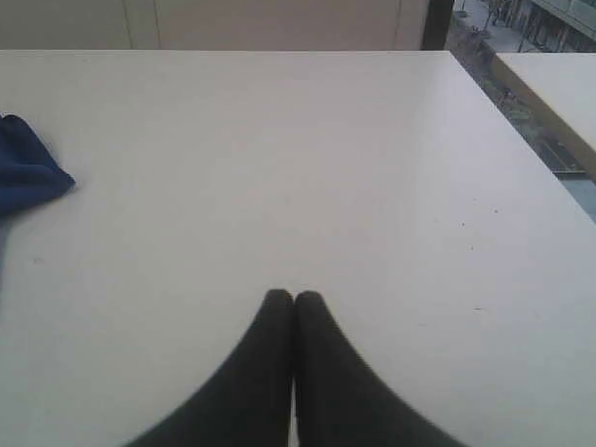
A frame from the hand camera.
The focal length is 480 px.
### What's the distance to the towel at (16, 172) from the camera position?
15.4 in

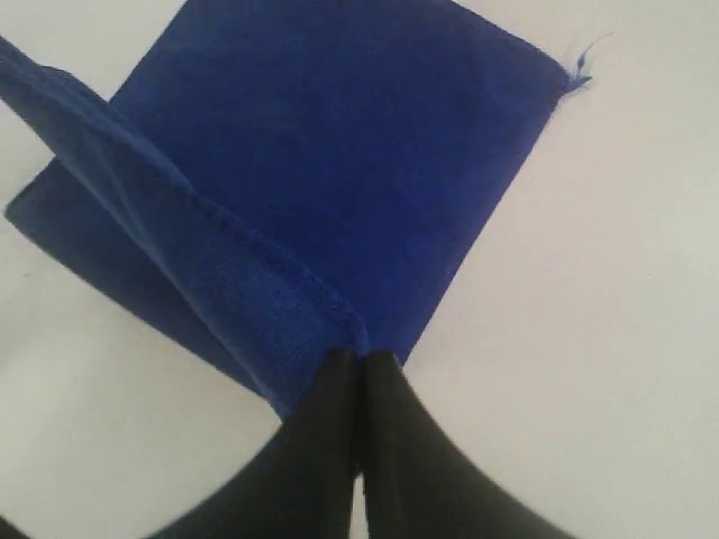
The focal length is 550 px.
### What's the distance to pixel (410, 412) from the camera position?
3.5 in

